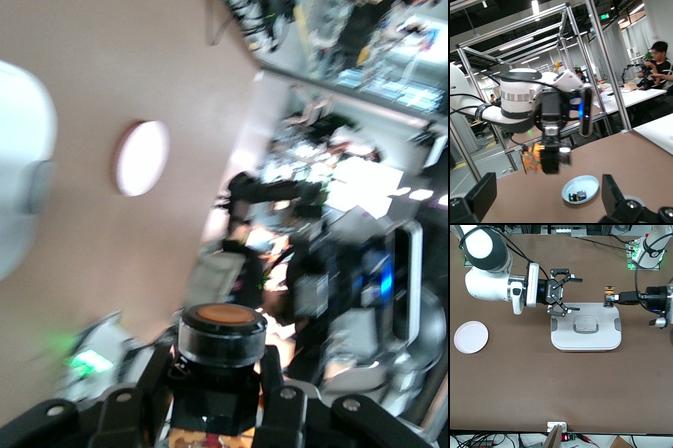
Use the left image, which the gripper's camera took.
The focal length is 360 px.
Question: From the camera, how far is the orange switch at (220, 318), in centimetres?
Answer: roughly 14.2 centimetres

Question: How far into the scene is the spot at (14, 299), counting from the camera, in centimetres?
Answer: roughly 68.5 centimetres

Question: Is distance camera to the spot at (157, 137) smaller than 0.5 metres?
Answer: no

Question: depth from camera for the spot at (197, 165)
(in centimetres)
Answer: roughly 127.5 centimetres

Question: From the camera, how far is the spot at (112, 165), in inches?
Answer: roughly 32.1 inches

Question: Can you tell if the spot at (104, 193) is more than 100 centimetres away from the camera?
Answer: no

